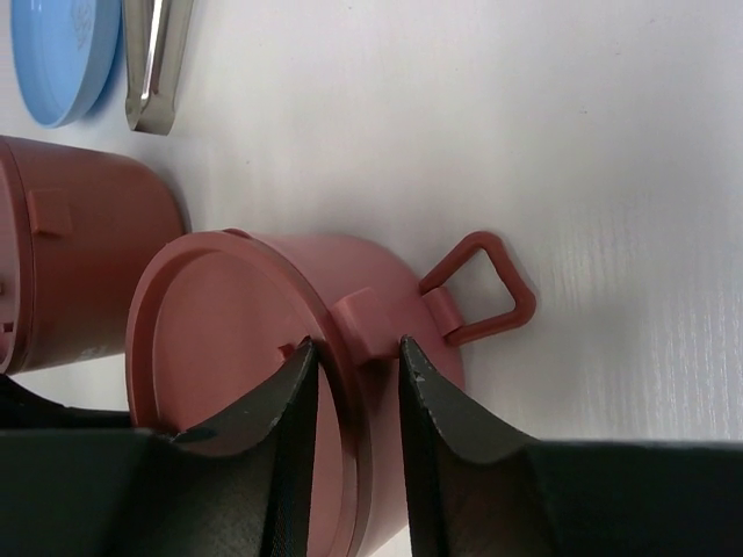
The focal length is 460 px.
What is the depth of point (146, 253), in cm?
27.2
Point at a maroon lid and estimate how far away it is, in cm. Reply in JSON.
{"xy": [16, 258], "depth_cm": 22.3}
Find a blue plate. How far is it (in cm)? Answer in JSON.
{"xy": [65, 40], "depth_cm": 40.9}
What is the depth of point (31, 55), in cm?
43.3
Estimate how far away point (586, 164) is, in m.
0.151
